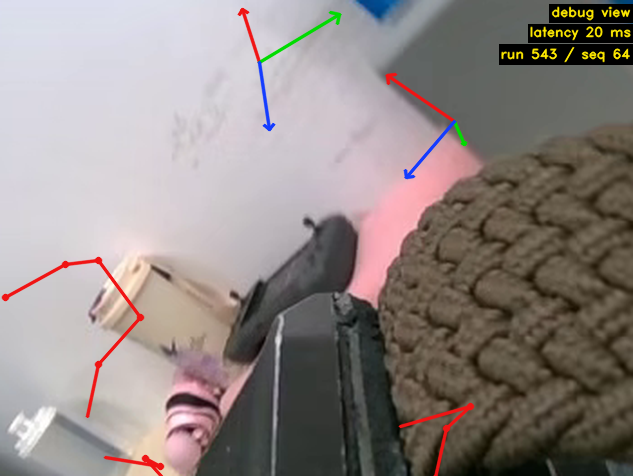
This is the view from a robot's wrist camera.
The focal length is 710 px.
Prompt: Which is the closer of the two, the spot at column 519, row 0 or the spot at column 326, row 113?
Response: The spot at column 519, row 0.

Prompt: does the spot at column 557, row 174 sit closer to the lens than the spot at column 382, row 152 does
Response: Yes.

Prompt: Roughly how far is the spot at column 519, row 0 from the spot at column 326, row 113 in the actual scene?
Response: About 11.9 inches.

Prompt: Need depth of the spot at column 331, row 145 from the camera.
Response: About 27.8 inches.

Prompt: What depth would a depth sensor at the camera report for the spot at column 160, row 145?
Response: About 29.4 inches.

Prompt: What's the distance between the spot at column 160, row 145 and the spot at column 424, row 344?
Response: About 28.0 inches.

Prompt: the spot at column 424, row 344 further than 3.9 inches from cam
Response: No.

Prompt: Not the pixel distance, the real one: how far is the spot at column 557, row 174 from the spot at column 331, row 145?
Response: About 25.6 inches.

